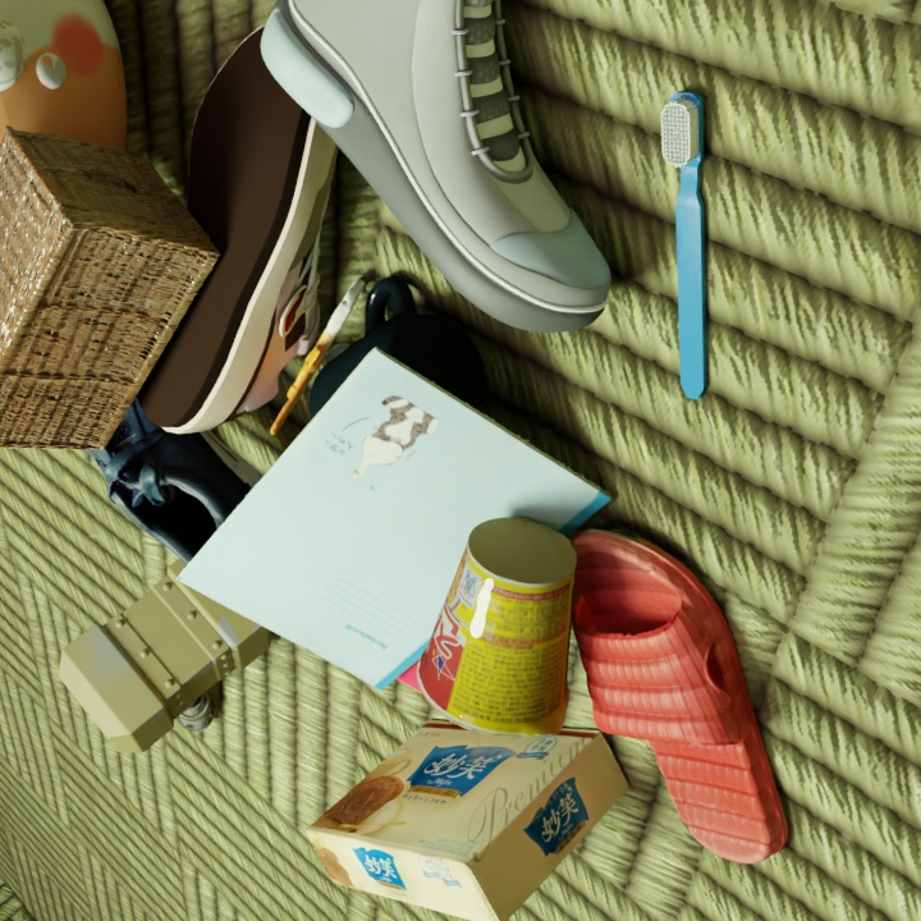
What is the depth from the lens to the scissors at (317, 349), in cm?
80.4
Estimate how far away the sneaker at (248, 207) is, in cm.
80.2
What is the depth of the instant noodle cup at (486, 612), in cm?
74.2
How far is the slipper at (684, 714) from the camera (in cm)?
73.8
